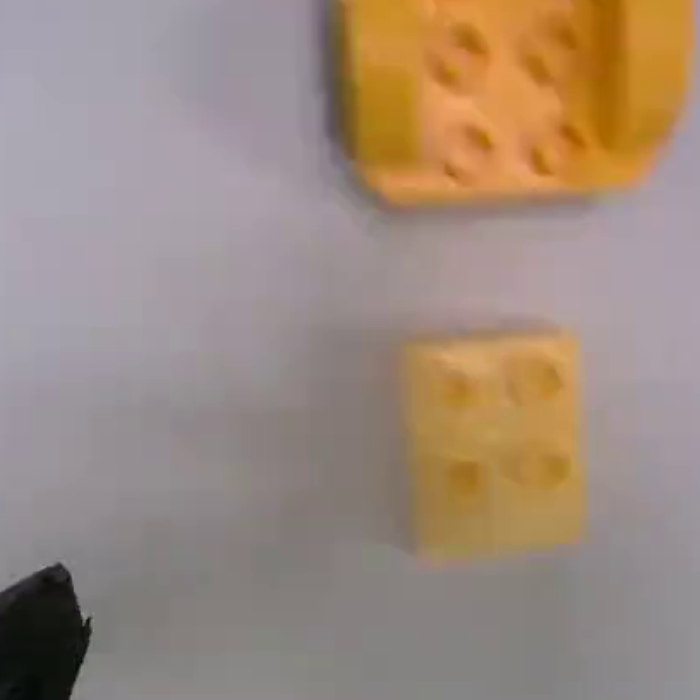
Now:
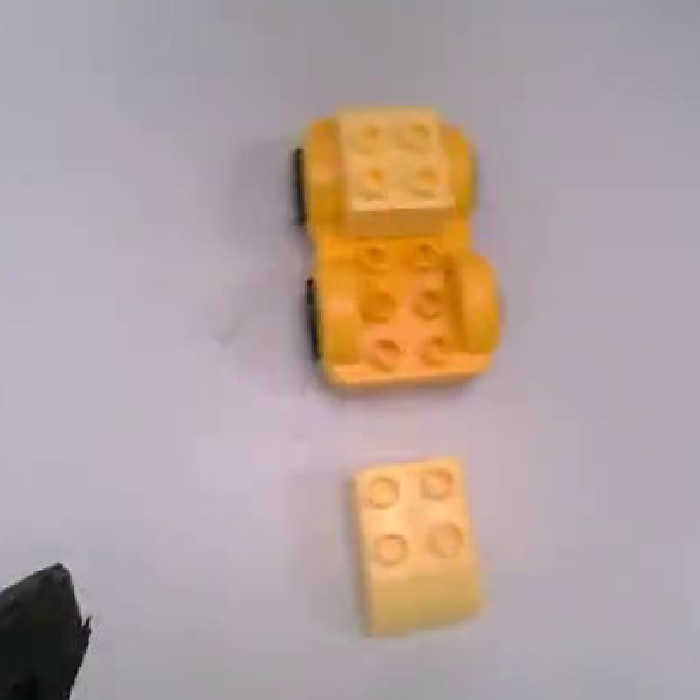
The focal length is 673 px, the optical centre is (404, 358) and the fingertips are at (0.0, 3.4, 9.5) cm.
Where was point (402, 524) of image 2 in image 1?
[477, 434]
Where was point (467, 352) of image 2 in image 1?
[613, 151]
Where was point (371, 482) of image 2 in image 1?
[433, 369]
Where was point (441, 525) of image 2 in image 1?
[536, 442]
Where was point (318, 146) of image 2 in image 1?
out of view
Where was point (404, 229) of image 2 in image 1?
out of view
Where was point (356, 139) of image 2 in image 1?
out of view
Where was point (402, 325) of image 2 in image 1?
[499, 95]
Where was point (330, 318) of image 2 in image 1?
[369, 87]
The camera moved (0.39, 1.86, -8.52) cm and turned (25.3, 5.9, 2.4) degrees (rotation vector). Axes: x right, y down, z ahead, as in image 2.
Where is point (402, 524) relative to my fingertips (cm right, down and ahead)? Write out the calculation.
Same point in image 1: (477, 434)
Lens distortion: small
Without the rotation = (477, 434) rotated by (-25.3, -5.9, -2.4) degrees = (423, 770)
Parallax in y = 770 − 524 = 246 px
Pixels from centre = 770 − 358 = 412 px
Depth = (focal length × move down − pixels from centre × move ahead) ÷ parallax = (673 × 1.86 − 412 × (-8.52)) ÷ 246 = (1251.78 − (-3510.24)) ÷ 246 = 4762.02 ÷ 246 = 19.4 cm
Right of the camera = (x − centre x) × depth ÷ focal length = (402 − 404) × 19.4 ÷ 673 = -0.1 cm
Down from the camera = (y − centre y) × depth ÷ focal length = (524 − 358) × 19.4 ÷ 673 = 4.8 cm
From the fingertips = (right, down, depth) − fingertips = (-0.1, 4.8, 19.4) − (0.0, 3.4, 9.5) = (-0.1, 1.4, 9.9) cm
Is that point where the fingertips would close? no
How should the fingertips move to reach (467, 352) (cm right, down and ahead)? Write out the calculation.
Same point in image 1: (613, 151)
Lens distortion: small
Without the rotation = (613, 151) rotated by (-25.3, -5.9, -2.4) degrees = (530, 450)
Parallax in y = 450 − 352 = 98 px
Pixels from centre = 450 − 358 = 92 px
Depth = (focal length × move down − pixels from centre × move ahead) ÷ parallax = (673 × 1.86 − 92 × (-8.52)) ÷ 98 = (1251.78 − (-783.84)) ÷ 98 = 2035.62 ÷ 98 = 20.8 cm
Right of the camera = (x − centre x) × depth ÷ focal length = (467 − 404) × 20.8 ÷ 673 = 1.9 cm
Down from the camera = (y − centre y) × depth ÷ focal length = (352 − 358) × 20.8 ÷ 673 = -0.2 cm
From the fingertips = (right, down, depth) − fingertips = (1.9, -0.2, 20.8) − (0.0, 3.4, 9.5) = (1.9, -3.6, 11.3) cm
Is that point where the fingertips would close? no
